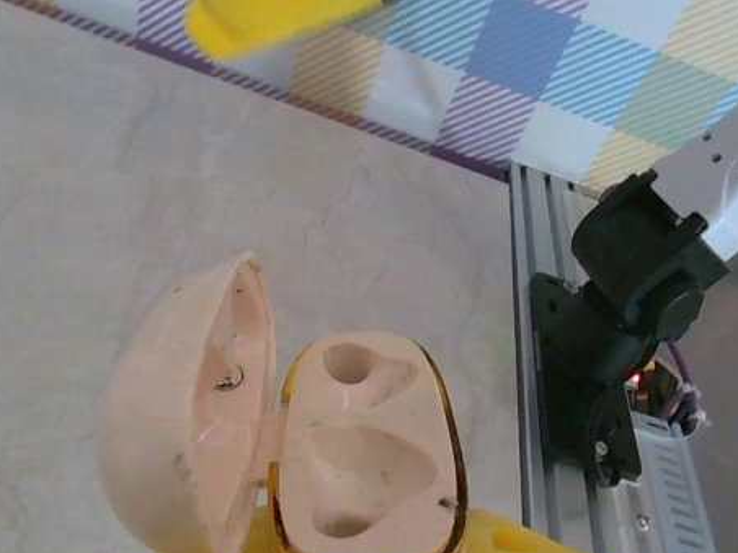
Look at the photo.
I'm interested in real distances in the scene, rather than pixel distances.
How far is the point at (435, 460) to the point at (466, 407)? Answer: 36.9cm
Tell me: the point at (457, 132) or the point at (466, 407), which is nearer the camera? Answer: the point at (466, 407)
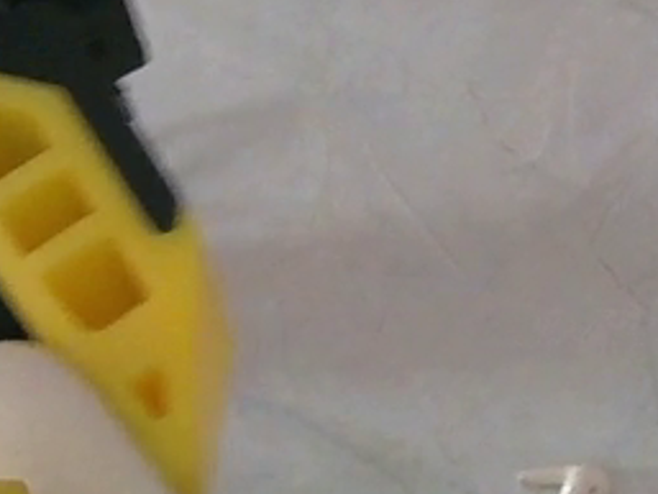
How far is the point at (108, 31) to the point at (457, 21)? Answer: 32.6cm
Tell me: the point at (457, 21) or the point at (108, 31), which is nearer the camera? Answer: the point at (108, 31)
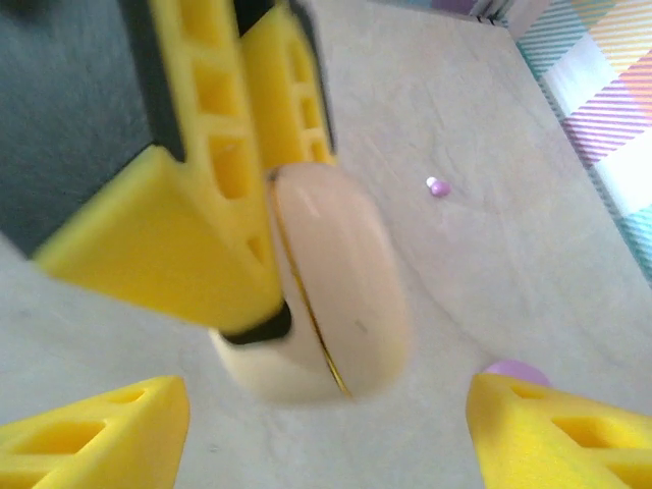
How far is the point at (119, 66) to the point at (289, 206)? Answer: 3.4cm
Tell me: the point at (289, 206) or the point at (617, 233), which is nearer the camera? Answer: the point at (289, 206)
